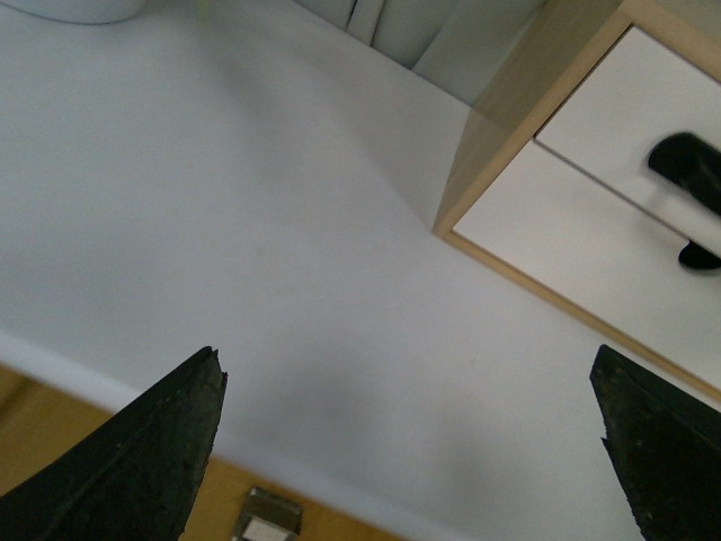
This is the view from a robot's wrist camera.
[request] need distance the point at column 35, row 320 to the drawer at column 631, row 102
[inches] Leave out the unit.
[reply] 13.7
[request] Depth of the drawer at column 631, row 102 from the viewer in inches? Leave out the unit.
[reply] 10.3
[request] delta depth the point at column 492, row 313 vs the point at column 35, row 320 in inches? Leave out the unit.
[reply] 5.4
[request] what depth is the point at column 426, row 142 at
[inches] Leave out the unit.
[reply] 18.8
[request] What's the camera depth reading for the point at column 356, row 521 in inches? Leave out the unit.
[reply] 9.6
